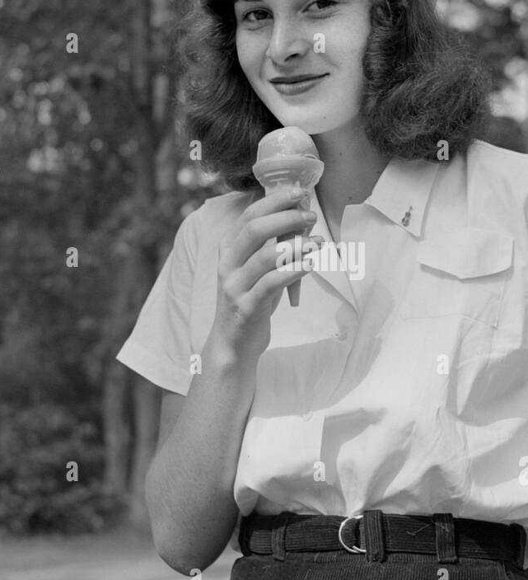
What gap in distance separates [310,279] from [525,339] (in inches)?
12.1

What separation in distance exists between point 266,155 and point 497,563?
601mm

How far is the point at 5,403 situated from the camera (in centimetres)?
2135

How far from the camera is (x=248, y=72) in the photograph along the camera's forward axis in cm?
218

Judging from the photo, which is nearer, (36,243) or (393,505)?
(393,505)

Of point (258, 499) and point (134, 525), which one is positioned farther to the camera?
point (134, 525)

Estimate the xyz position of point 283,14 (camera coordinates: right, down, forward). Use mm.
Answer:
(27, -374, 2133)

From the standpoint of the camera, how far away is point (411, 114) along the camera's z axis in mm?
2103

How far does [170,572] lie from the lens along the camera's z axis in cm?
1451

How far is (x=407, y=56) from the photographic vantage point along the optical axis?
7.12 feet

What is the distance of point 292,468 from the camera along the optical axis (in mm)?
1972

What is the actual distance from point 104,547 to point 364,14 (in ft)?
49.9

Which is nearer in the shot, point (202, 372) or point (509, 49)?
point (202, 372)

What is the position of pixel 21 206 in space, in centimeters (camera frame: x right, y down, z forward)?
(-330, -114, 2151)

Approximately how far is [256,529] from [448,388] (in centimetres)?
33

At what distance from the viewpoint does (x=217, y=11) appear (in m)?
2.31

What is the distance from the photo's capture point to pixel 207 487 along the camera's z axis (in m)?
2.08

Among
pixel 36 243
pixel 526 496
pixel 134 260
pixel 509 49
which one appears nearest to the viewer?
pixel 526 496

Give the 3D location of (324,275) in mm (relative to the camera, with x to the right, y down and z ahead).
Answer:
(81, -19, 2084)

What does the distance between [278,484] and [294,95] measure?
0.53 metres

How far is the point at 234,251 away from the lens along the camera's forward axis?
1.98 m

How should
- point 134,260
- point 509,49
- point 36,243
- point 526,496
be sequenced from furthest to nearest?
point 36,243 → point 134,260 → point 509,49 → point 526,496

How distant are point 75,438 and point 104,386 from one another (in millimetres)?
3112
